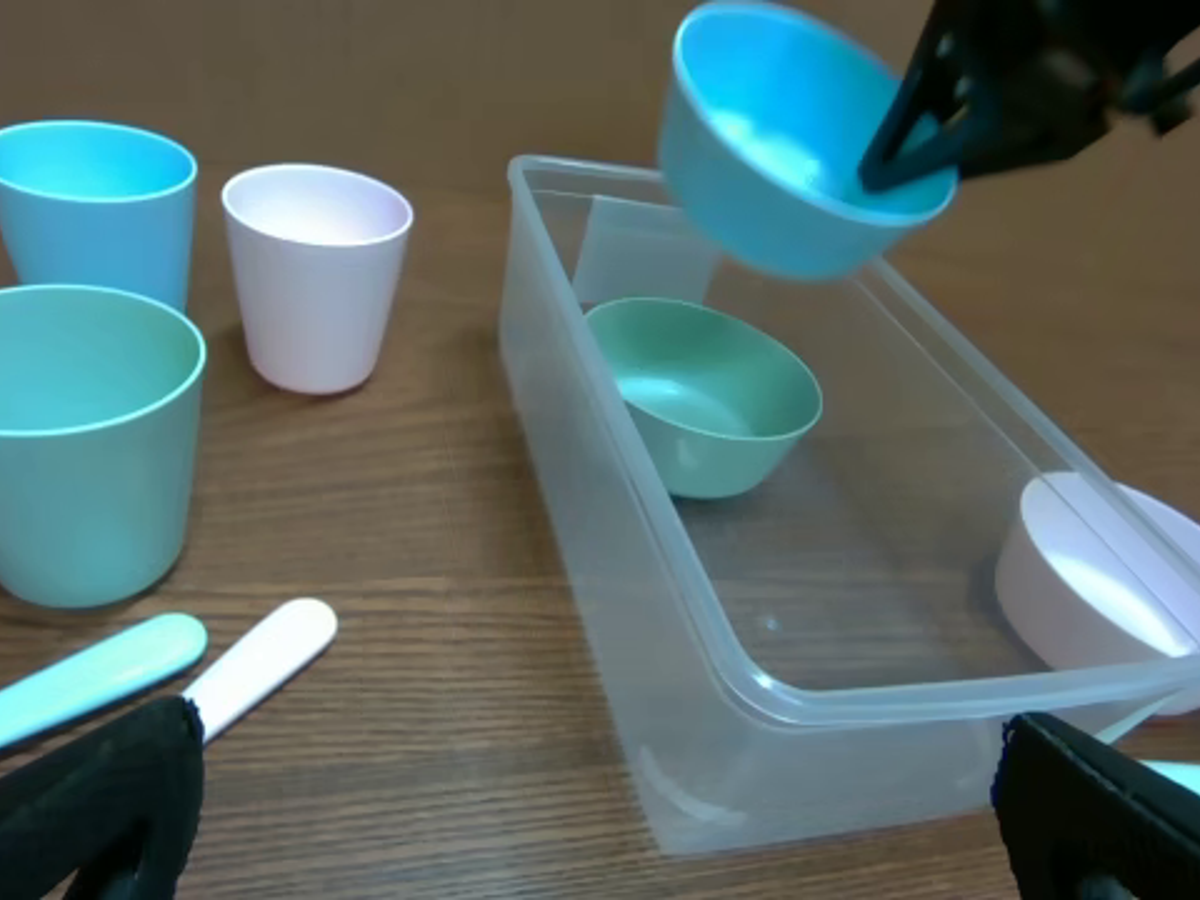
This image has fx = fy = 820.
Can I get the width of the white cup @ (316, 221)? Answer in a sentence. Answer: To fit around the white cup @ (316, 221), the fingers should spread 6.4 cm.
